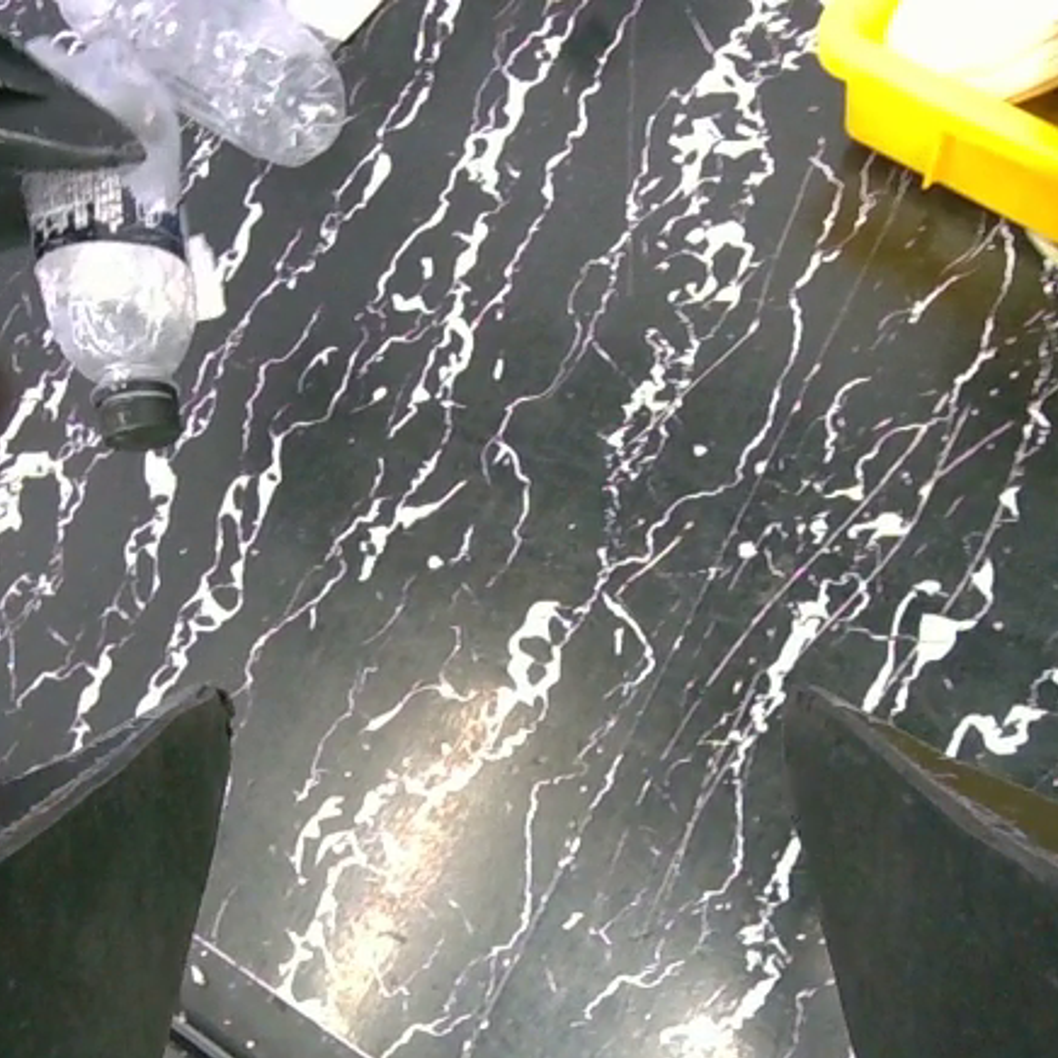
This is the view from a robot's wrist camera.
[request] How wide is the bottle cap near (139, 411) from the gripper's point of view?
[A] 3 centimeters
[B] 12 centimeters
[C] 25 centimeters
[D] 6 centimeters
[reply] A
